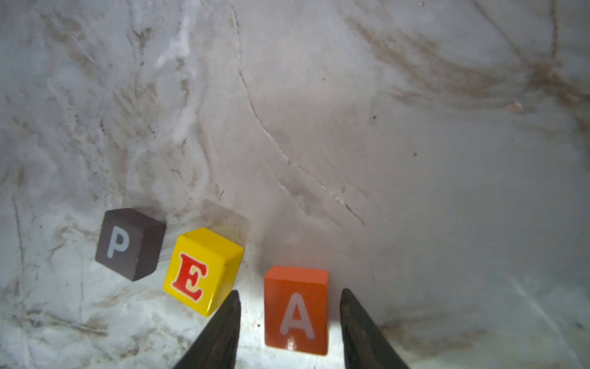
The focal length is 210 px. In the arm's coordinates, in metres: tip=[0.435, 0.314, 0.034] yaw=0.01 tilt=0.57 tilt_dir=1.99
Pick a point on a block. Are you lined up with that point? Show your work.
Block: at (296, 287)
Spot straight below the gripper: (291, 301)
Offset right in the image ≈ 0.003 m
Offset up in the image ≈ 0.006 m
Image right, in the arm's axes = (cos(yaw), sin(yaw)) = (cos(0.01), sin(0.01)) = (1.000, 0.010)
Image up, in the arm's axes = (-sin(yaw), cos(yaw)) = (-0.010, 1.000)
Move = offset right × image right + offset up × image up = 0.003 × (1.000, 0.010) + 0.006 × (-0.010, 1.000) = (0.003, 0.006) m
New position = tip + move = (0.435, 0.314) + (0.003, 0.006) = (0.438, 0.320) m
Length of the move = √(0.003² + 0.006²) = 0.007 m
Lined up (within 0.02 m)? 0.007 < 0.02, so yes
